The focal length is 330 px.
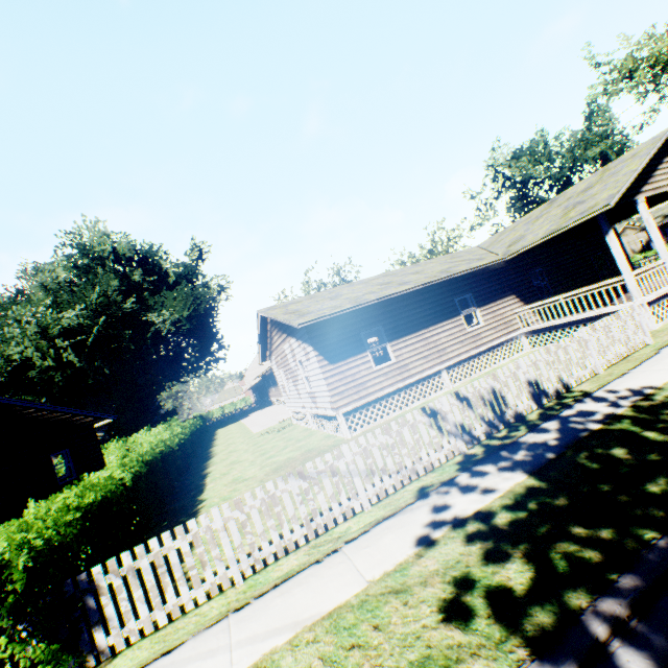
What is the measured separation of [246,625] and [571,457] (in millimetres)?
5352

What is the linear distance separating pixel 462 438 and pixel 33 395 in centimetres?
4067

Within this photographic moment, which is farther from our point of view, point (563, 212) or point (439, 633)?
point (563, 212)

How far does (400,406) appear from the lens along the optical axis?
1460 centimetres

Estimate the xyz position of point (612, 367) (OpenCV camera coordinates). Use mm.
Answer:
(7638, 932, 9172)

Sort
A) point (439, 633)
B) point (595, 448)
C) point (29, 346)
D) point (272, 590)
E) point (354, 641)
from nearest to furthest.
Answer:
point (439, 633) < point (354, 641) < point (272, 590) < point (595, 448) < point (29, 346)

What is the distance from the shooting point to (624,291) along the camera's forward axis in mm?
16219

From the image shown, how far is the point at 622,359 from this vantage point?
954 centimetres

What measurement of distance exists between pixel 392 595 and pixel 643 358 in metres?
9.05

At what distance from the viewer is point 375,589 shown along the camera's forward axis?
13.5ft

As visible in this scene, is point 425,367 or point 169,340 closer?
point 425,367

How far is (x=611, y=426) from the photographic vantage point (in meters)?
5.85

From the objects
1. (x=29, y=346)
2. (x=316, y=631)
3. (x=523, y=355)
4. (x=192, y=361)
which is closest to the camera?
(x=316, y=631)

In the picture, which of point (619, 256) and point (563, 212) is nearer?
point (619, 256)

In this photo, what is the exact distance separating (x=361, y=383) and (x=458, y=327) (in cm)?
540

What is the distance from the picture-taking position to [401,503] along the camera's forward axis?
5945mm

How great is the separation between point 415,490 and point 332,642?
3.33 meters

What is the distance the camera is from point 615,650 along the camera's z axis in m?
2.63

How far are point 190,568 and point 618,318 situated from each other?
39.9 feet

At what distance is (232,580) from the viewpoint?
5.74 m

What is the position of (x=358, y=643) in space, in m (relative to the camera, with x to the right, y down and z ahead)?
(0.25, 3.18, 3.44)

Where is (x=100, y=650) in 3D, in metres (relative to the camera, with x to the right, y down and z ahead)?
(-3.36, 4.57, 4.82)

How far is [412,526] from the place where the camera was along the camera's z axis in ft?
16.8
